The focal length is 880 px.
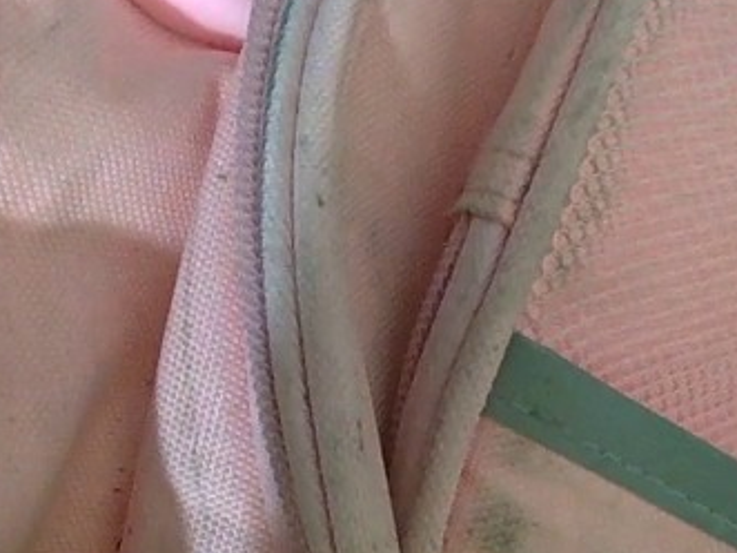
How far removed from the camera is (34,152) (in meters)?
0.11

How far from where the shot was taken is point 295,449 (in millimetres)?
90

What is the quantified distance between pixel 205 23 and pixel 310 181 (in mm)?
38

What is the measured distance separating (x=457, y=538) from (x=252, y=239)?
5.0 cm

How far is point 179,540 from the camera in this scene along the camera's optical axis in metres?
0.10

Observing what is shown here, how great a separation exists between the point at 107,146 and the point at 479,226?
0.05 metres

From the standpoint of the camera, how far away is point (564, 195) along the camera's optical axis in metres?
0.11

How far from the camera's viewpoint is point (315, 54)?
0.10 metres

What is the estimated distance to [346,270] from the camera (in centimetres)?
9.8

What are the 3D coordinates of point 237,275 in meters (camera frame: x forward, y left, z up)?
(0.095, 0.014, 0.000)

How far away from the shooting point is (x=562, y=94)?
10.9 cm

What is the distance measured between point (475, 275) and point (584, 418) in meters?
0.03

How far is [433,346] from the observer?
105 millimetres

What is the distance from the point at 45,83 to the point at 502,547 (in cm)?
8.5

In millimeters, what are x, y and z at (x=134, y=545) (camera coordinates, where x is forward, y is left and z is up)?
(100, 27, -31)

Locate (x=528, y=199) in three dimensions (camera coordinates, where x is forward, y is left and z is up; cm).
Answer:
(10.6, -1.9, 0.9)

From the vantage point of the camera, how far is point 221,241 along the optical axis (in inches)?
3.81

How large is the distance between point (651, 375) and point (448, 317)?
0.04 metres
